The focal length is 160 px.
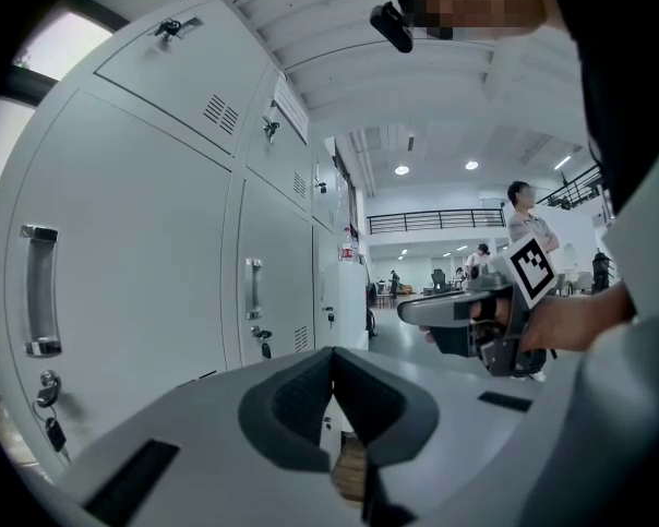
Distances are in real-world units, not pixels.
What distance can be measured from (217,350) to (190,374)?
5.3cm

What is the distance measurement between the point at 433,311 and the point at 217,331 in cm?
28.2

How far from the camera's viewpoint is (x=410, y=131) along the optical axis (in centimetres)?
349.2

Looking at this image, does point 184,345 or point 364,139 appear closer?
point 184,345

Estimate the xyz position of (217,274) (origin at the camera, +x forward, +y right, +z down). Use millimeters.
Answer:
(215, -164, 16)

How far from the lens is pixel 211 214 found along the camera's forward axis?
0.206 metres

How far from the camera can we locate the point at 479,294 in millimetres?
140

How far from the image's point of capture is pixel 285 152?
1.297 ft

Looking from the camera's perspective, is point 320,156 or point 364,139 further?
point 364,139

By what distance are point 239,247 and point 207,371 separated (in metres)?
0.198

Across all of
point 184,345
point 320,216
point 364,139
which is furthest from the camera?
point 364,139

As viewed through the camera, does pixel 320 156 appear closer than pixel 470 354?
No

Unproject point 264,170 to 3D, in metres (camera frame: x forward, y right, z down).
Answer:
(0.320, -0.142, -0.203)

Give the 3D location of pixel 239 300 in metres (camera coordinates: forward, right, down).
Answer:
(0.249, -0.149, 0.061)

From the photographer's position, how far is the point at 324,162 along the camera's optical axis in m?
0.700

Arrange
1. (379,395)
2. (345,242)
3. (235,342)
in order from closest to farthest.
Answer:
(379,395), (235,342), (345,242)

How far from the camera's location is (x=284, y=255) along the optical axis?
38.2 centimetres

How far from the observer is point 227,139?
220mm

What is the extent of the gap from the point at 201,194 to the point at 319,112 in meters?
1.846

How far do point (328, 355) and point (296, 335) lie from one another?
0.336m

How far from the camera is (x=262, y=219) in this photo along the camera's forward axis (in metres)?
0.314

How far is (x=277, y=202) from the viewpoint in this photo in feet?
1.195

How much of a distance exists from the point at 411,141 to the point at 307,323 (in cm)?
552.5
